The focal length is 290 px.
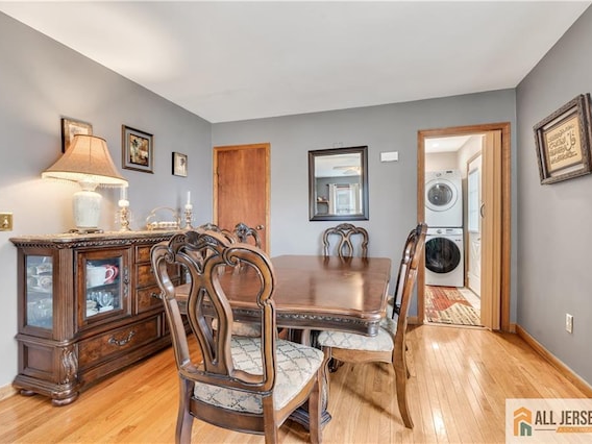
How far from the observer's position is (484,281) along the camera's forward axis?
2920 mm

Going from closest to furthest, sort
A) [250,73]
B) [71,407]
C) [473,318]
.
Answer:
1. [71,407]
2. [250,73]
3. [473,318]

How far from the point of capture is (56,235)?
193 cm

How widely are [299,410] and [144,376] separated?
1208mm

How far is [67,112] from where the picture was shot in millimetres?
2169

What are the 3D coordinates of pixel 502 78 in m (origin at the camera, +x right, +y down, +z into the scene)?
(1.86, -1.28, 2.56)

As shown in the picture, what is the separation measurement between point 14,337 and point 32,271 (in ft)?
1.37

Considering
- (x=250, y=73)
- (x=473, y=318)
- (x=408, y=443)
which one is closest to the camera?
(x=408, y=443)

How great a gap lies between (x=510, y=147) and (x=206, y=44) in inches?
111

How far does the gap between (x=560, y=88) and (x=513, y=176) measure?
0.93 meters

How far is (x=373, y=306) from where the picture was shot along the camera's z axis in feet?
3.54

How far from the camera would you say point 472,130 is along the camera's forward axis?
113 inches

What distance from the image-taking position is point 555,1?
164 centimetres

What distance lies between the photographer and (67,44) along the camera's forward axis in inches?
83.9

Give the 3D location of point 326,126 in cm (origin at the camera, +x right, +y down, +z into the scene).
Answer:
(37, -111, 341)

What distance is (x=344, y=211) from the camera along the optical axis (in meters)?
3.33

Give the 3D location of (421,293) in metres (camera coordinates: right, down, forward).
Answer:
(1.32, 0.74, 3.01)

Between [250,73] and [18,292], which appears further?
[250,73]

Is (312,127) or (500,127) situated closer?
(500,127)

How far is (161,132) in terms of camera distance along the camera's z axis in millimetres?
3057

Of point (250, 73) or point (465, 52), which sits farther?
point (250, 73)

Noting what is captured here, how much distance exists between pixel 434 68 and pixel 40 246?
10.2ft

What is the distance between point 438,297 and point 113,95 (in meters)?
4.35
